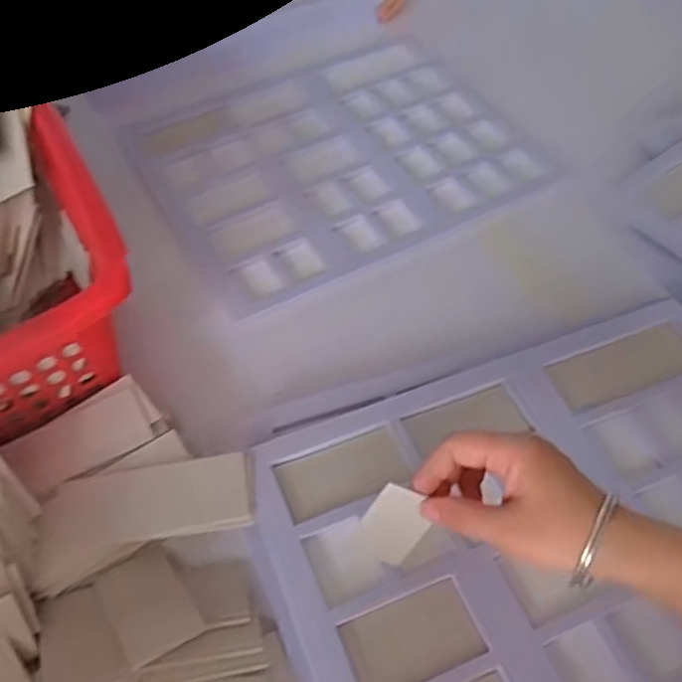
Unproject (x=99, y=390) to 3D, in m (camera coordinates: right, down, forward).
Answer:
(-0.200, 0.041, 0.553)

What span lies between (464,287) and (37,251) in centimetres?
40.8

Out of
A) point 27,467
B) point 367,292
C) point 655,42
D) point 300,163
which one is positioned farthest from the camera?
point 655,42

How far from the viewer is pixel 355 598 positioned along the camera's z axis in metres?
0.463

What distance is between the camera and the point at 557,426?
55.6 centimetres

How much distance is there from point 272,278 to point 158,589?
0.316 meters

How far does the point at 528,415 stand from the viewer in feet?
1.842

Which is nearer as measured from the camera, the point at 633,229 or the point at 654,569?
the point at 654,569

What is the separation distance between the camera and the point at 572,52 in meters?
1.271

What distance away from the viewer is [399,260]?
67.8cm

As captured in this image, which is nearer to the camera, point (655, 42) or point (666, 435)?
point (666, 435)

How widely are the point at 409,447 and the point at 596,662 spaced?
0.198 m

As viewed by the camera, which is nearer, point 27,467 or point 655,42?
point 27,467

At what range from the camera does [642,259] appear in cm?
68.7

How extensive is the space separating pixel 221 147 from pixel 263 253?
17.9cm

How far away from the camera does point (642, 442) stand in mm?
546

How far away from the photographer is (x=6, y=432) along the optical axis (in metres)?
0.532

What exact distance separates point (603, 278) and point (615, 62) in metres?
0.722

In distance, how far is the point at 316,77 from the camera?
2.963ft

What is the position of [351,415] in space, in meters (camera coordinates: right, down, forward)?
(0.009, 0.062, 0.561)

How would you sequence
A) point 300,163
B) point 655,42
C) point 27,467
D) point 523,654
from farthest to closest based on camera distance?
point 655,42
point 300,163
point 27,467
point 523,654

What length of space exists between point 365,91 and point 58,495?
62.2 cm

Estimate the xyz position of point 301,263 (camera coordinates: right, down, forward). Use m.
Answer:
(-0.041, -0.081, 0.698)
